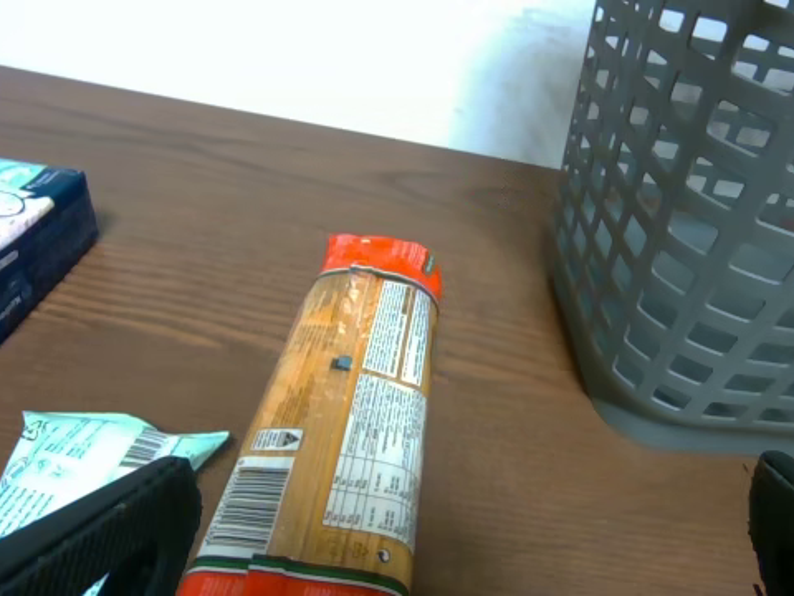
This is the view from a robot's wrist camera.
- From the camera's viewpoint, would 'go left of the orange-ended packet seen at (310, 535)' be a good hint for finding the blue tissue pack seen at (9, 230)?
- yes
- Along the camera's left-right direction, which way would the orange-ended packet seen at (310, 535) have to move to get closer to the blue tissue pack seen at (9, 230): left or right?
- left
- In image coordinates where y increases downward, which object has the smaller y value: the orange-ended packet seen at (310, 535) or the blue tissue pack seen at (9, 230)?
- the blue tissue pack
